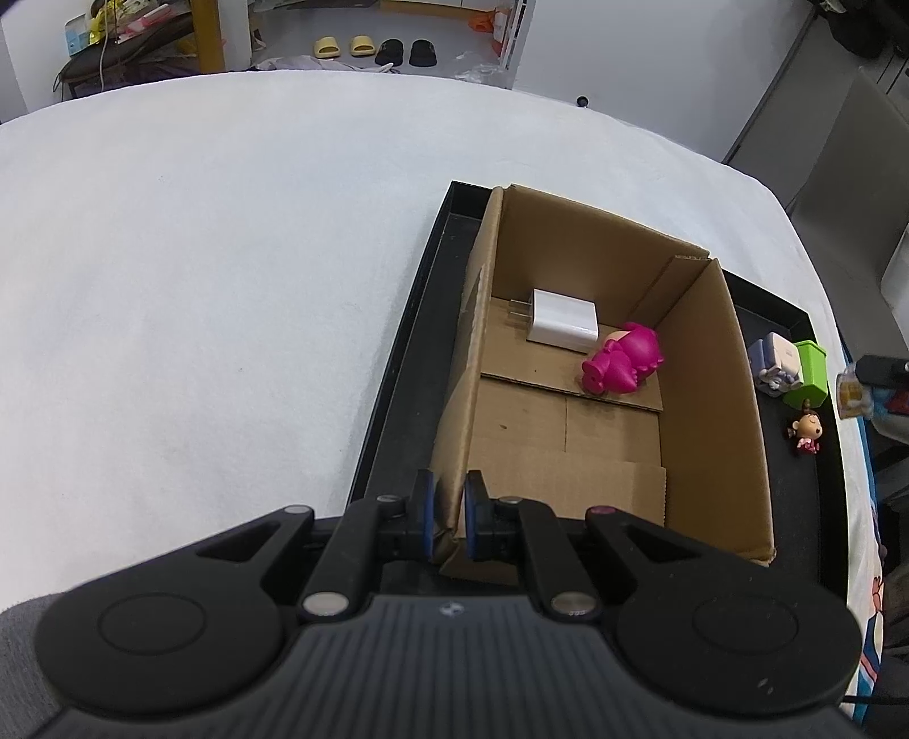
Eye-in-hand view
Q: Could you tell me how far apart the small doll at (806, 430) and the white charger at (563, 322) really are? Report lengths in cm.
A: 24.7 cm
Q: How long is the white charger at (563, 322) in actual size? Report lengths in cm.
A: 5.9 cm
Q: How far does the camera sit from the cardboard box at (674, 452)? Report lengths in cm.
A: 23.7 cm
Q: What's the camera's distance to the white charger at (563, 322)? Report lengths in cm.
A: 25.9 cm
